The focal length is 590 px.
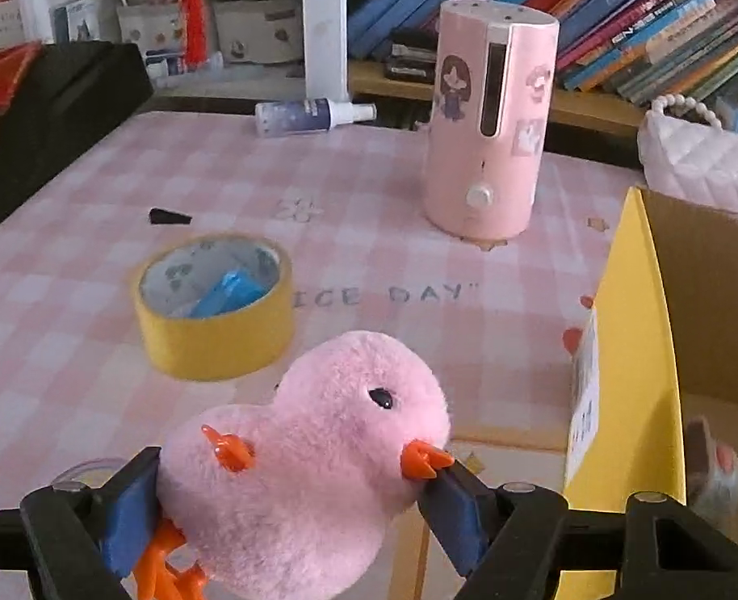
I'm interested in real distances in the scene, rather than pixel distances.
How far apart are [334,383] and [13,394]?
25.8cm

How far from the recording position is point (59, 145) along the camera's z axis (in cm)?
50.5

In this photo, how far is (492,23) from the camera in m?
0.34

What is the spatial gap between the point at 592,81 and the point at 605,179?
0.15 m

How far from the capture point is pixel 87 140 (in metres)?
0.55

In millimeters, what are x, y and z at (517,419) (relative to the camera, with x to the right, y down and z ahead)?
(79, 62, 308)

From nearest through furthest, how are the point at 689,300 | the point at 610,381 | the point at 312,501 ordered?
the point at 312,501, the point at 610,381, the point at 689,300

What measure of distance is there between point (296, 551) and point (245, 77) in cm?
69.3

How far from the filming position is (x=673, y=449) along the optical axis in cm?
14.9

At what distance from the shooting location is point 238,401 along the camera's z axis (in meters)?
0.31

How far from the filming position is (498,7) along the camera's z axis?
37.3 cm

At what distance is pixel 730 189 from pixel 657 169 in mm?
77

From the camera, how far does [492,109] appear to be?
0.37 meters

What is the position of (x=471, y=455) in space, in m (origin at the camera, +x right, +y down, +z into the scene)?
(0.051, 0.075, 0.288)

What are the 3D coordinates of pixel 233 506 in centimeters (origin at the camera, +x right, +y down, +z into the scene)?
(-2.4, 3.7, 10.3)

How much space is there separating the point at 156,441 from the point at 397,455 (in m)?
0.20

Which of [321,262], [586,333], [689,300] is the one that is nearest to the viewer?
[689,300]

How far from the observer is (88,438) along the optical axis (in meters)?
0.28

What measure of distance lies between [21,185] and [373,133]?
33.6cm

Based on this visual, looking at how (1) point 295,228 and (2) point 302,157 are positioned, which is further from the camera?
(2) point 302,157

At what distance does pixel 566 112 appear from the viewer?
581 millimetres

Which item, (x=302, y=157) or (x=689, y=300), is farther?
(x=302, y=157)
